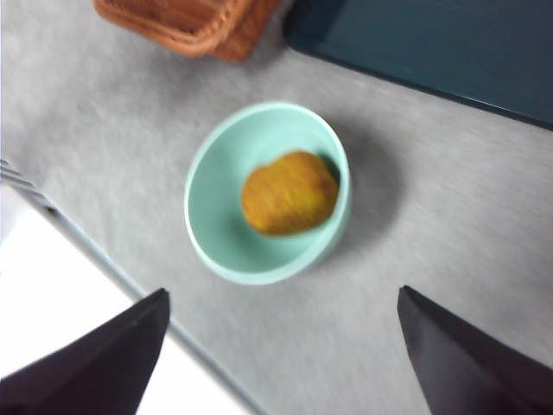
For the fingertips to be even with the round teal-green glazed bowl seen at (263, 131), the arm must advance 190mm.
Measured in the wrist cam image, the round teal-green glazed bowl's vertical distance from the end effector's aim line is 18mm up.
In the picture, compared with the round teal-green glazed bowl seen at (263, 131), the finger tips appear lower.
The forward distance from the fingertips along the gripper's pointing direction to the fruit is 138mm.
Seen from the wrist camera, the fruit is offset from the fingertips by 4mm right.
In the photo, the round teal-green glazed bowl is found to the left of the gripper.
